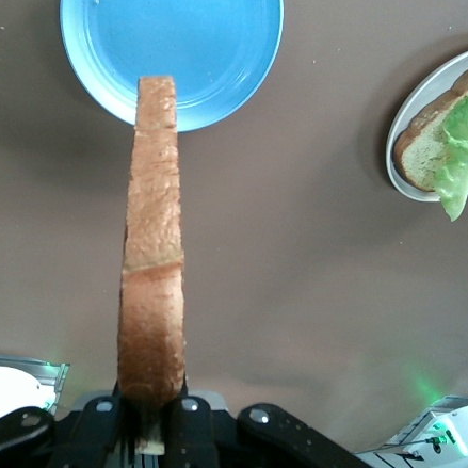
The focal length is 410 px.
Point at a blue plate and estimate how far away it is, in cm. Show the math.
Pixel: (194, 19)
Edge pixels: (64, 43), (278, 43)
Size in pixels = 278 − 64 = 214 px
Actual size ≈ 19.5 cm
Distance from the camera = focal length × actual size / size in pixels = 410 × 19.5 / 214 = 37.4 cm
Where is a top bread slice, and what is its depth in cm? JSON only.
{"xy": [419, 150], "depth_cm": 47.9}
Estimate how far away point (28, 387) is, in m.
0.639
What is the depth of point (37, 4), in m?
0.361
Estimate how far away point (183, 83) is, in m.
0.413
